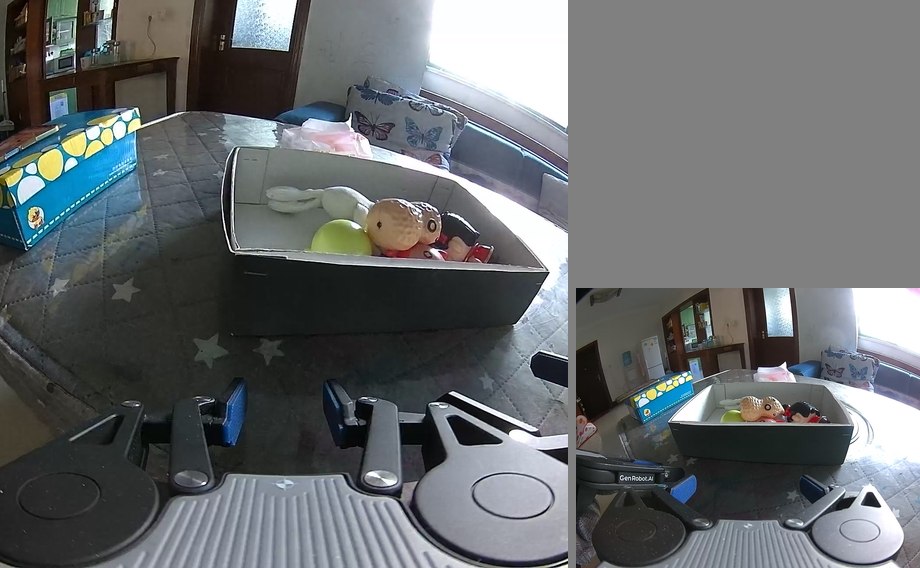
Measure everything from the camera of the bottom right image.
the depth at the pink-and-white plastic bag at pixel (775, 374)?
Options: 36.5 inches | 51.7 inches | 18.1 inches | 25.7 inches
18.1 inches
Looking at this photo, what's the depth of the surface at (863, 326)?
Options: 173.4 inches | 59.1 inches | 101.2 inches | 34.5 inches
59.1 inches
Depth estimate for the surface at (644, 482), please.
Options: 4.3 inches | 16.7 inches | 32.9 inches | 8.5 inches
4.3 inches
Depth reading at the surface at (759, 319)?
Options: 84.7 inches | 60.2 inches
84.7 inches
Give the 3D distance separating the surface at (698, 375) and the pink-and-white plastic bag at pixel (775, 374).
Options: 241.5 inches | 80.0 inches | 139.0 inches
139.0 inches
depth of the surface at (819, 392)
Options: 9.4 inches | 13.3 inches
13.3 inches
